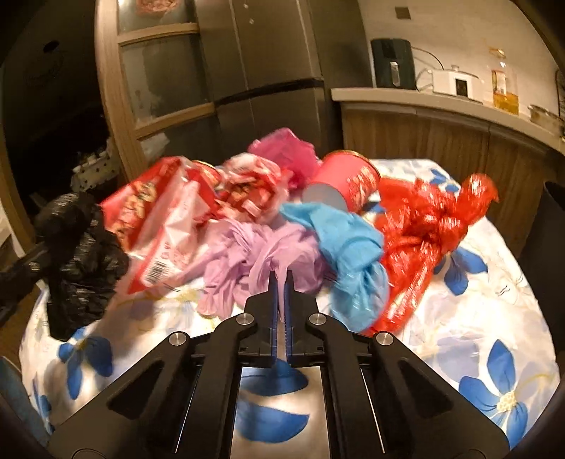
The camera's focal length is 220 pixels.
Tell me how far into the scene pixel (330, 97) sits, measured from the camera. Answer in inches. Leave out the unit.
28.8
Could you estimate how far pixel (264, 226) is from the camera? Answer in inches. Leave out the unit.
8.0
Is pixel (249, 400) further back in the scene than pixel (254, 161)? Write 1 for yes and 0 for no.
0
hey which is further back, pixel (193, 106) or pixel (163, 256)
pixel (193, 106)
